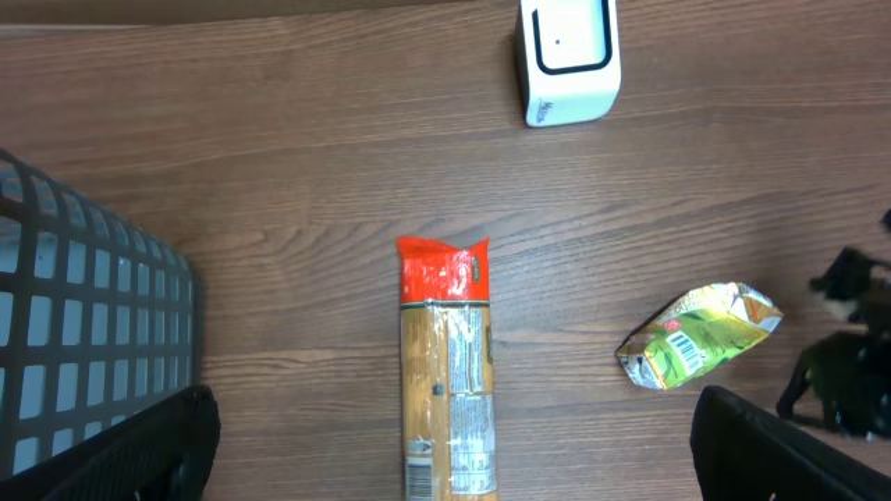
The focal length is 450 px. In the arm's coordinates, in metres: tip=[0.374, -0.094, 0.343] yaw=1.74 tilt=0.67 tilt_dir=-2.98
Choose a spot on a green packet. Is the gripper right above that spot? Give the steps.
Green packet: pixel (721, 317)
Going straight down, the gripper lands at: (441, 366)
Offset right in the image ≈ 0.253 m
Offset up in the image ≈ 0.045 m
Image right, in the arm's axes = (cos(yaw), sin(yaw)) = (cos(1.74), sin(1.74)) = (-0.168, 0.986)
Image up, in the arm's axes = (-sin(yaw), cos(yaw)) = (-0.986, -0.168)
Move = offset right * image right + offset up * image up = 0.253 * (-0.168, 0.986) + 0.045 * (-0.986, -0.168) = (-0.087, 0.242) m
New position = tip + move = (0.374, -0.094) + (-0.087, 0.242) = (0.287, 0.148) m
Distance to move = sqrt((-0.087)^2 + 0.242^2) = 0.257 m
Lined up (within 0.02 m)? 0.257 >= 0.02, so no
